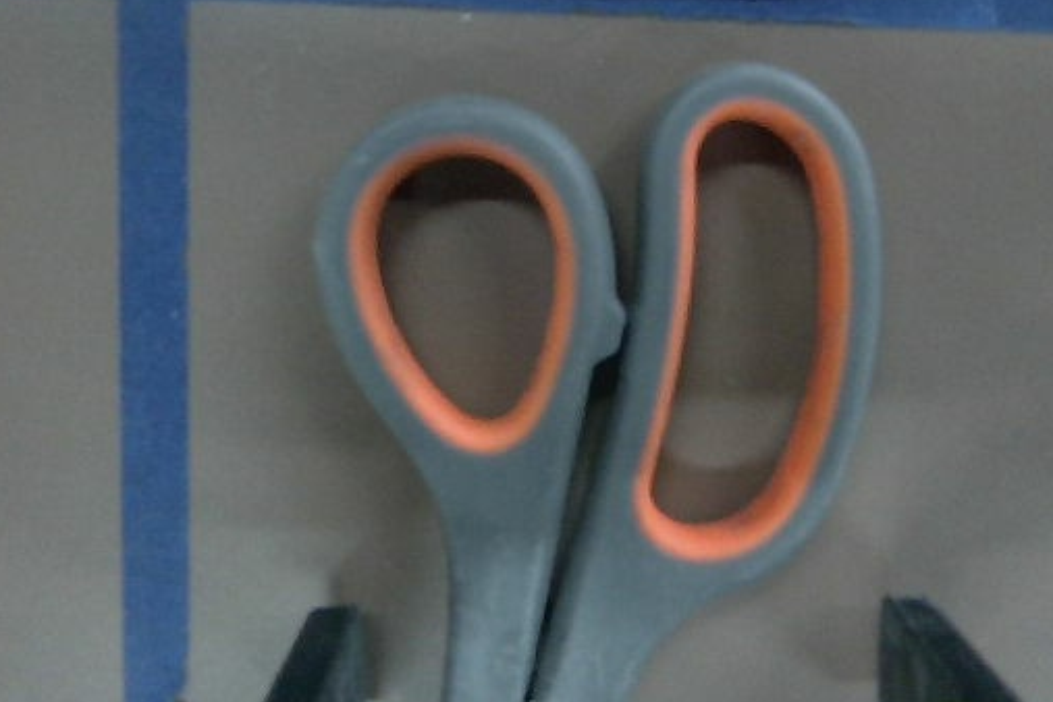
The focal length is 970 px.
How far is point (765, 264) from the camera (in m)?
0.14
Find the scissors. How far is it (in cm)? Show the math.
Location: (551, 644)
Edge pixels: (416, 463), (876, 342)
Apparent size = √((876 − 416)² + (463 − 342)²) = 476 px
True size ≈ 7.0 cm
Depth = focal length × true size ÷ apparent size = 970 × 7.0 ÷ 476 = 14.3 cm
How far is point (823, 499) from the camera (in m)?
0.14
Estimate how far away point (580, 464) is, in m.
0.14
